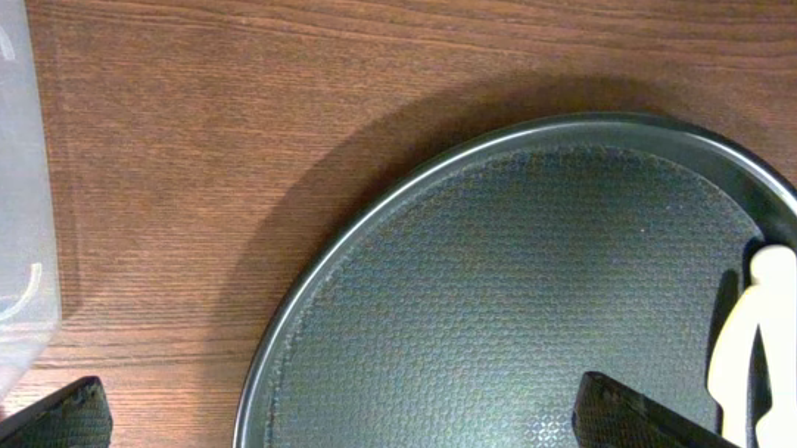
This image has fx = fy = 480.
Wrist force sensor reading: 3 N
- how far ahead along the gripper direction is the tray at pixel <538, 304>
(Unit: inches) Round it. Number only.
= 6
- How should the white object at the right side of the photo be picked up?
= It should be grasped gently by one of its narrow parts and lifted straight up, clear of the raised rim beside it.
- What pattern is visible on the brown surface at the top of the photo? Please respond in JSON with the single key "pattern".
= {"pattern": "wood grain"}
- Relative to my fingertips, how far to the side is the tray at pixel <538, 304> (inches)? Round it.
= right 4
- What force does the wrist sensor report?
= The wrist sensor reports a force of 3 N.
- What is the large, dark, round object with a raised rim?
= It is a round serving tray.
